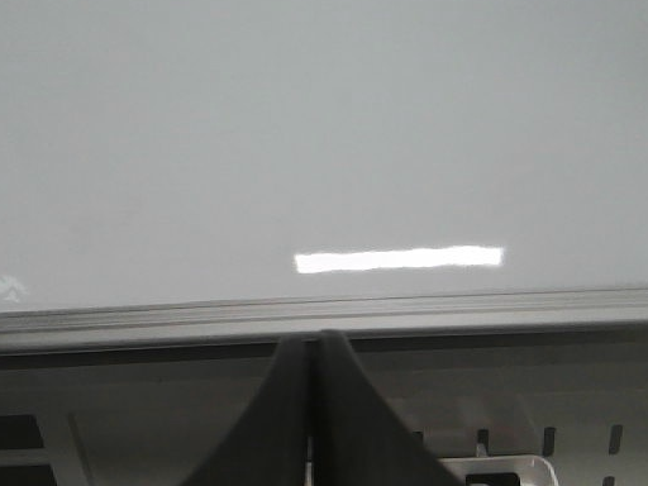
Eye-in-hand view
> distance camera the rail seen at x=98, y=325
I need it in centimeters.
31.4 centimeters
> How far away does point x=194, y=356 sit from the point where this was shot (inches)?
12.5 inches
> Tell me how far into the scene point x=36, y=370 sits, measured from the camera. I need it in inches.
12.8 inches
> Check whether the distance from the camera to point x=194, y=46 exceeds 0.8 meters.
No
